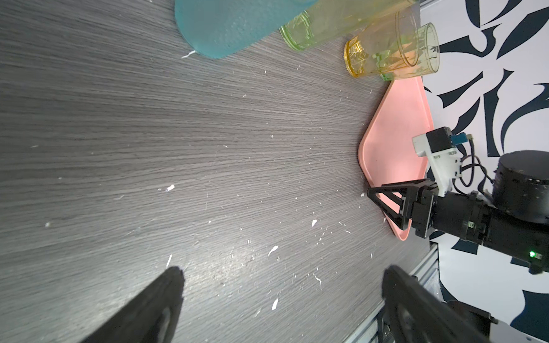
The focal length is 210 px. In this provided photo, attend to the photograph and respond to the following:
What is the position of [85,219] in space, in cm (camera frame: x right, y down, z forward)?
(-13.1, 3.1, 15.2)

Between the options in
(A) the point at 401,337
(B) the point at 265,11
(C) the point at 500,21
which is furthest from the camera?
(C) the point at 500,21

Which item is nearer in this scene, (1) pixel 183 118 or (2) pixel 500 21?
(1) pixel 183 118

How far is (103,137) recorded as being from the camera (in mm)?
155

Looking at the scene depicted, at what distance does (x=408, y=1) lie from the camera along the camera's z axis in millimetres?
171

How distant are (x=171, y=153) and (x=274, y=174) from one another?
11.6 centimetres

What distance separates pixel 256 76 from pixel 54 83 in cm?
16.4

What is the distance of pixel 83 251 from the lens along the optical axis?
0.498 ft

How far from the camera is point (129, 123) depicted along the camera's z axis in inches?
6.45

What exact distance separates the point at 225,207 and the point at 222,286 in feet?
0.238

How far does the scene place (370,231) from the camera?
40.2cm

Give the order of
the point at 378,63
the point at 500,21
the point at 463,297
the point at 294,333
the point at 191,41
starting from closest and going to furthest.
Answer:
the point at 191,41 → the point at 294,333 → the point at 378,63 → the point at 500,21 → the point at 463,297

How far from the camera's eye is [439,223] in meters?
0.291

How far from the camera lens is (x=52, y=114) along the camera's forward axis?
0.139 meters

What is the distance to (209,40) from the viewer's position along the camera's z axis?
0.550 ft

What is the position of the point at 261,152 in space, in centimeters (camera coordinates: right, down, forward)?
(-1.4, -2.1, 24.2)

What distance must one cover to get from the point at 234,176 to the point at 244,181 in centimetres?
1.3

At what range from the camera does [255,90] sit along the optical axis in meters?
0.235

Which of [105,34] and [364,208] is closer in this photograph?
[105,34]

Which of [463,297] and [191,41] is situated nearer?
[191,41]

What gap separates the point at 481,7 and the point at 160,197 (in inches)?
33.82

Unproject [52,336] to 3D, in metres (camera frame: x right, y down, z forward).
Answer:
(-0.142, 0.098, 0.145)

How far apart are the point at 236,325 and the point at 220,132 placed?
0.187 m
